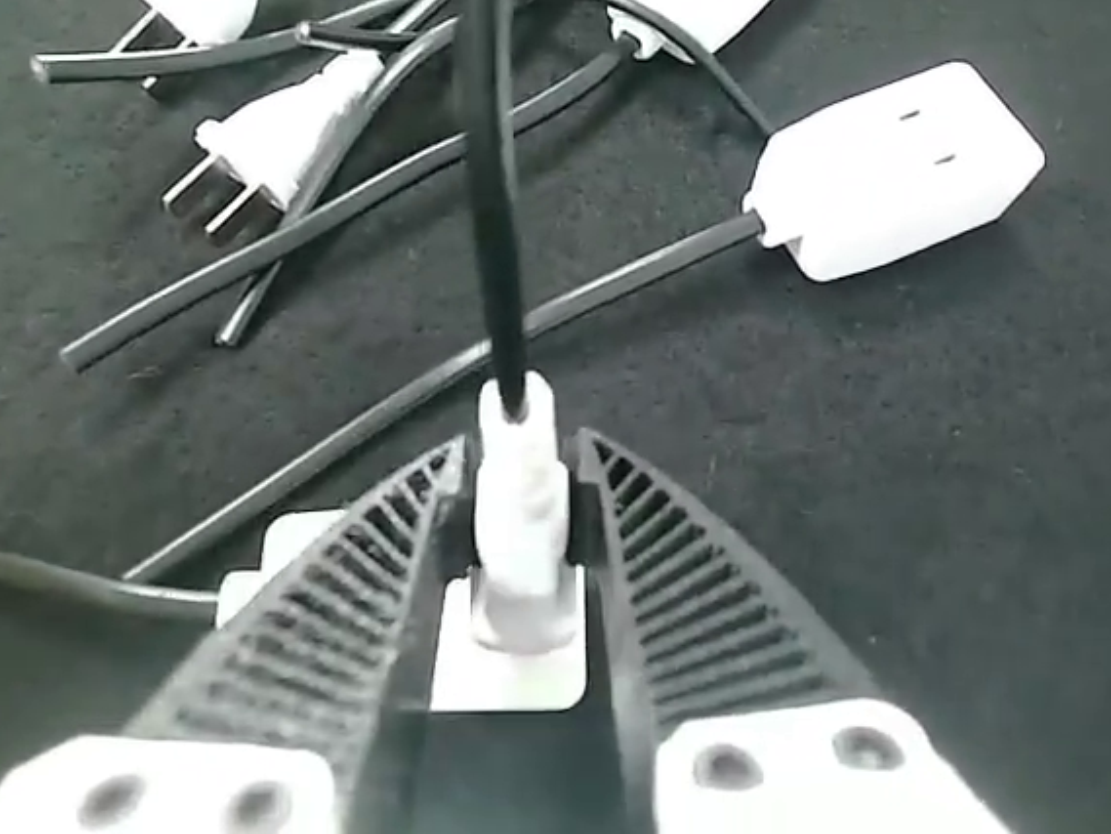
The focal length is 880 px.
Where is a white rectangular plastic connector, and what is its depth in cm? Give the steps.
Location: (916, 161)
Edge pixels: (763, 223), (1019, 120)
Size in pixels = sqrt((1019 - 763)**2 + (223 - 120)**2) = 276 px
True size ~ 5.4 cm
Depth = focal length * true size / size in pixels = 880 * 5.4 / 276 = 17.2 cm
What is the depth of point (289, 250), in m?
0.172
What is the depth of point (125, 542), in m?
0.155
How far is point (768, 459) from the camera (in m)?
0.163
